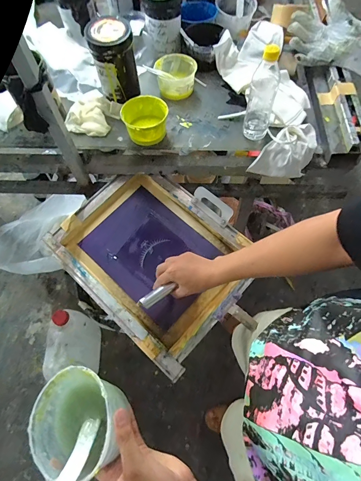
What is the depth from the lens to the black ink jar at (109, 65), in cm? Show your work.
Edge pixels: (100, 16), (127, 100)
Real size parallel to the image plane ≈ 23.4 cm
Size in the image = √((127 - 100)² + (100 - 16)²) = 88 px
Focal length ≈ 290 px
Depth = focal length · real size / size in the image = 290 · 23.4 / 88 = 77.1 cm
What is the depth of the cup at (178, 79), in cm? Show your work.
Edge pixels: (175, 53), (175, 100)
Real size parallel to the image plane ≈ 13.9 cm
Size in the image = 100 - 53 = 47 px
Depth = focal length · real size / size in the image = 290 · 13.9 / 47 = 85.8 cm
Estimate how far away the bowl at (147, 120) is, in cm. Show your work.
Edge pixels: (144, 95), (144, 146)
Real size parallel to the image plane ≈ 13.4 cm
Size in the image = 146 - 95 = 51 px
Depth = focal length · real size / size in the image = 290 · 13.4 / 51 = 76.2 cm
